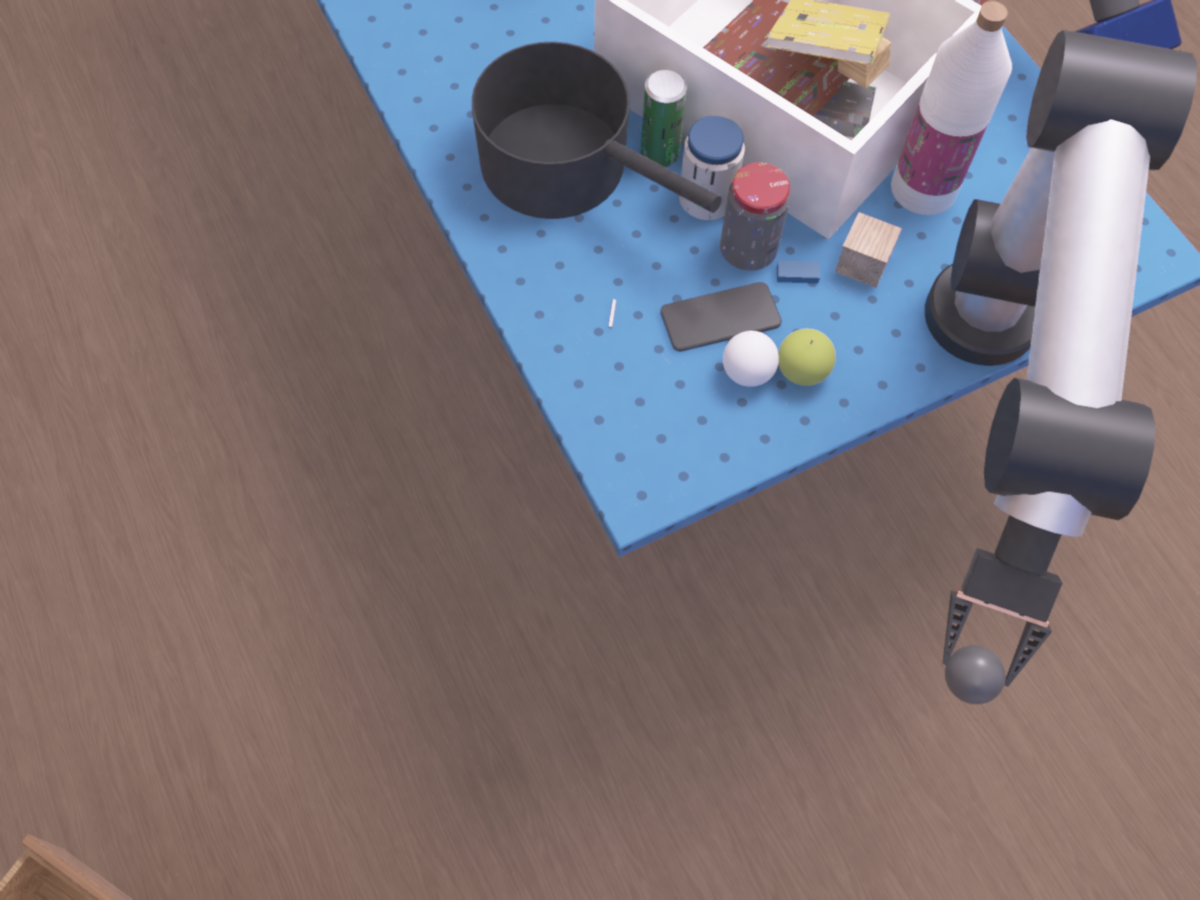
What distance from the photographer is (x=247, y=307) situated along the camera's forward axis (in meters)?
2.30

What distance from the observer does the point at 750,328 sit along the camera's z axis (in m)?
1.54

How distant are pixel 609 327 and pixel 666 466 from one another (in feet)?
0.66

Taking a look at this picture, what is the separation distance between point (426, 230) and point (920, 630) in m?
1.17

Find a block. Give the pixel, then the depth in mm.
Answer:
(798, 272), 1578 mm

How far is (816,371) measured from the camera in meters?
1.47

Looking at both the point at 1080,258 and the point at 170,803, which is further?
the point at 170,803

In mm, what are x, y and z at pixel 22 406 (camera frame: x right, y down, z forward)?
(-1027, -77, 2206)

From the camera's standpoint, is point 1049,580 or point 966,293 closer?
point 1049,580

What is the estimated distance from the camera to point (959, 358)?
60.41 inches

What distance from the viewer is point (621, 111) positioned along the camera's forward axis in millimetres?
1623

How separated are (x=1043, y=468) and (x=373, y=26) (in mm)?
1160

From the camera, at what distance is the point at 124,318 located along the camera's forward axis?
2290 mm

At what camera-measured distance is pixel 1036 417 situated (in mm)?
1097

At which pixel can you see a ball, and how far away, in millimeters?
[975, 674], 1175 millimeters

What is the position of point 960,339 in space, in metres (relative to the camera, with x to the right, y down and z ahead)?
(0.439, -0.135, 1.511)

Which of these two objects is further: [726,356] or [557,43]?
[557,43]

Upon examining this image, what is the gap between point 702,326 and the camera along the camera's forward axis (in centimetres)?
154.6

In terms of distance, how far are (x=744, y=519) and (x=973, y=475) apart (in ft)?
1.36
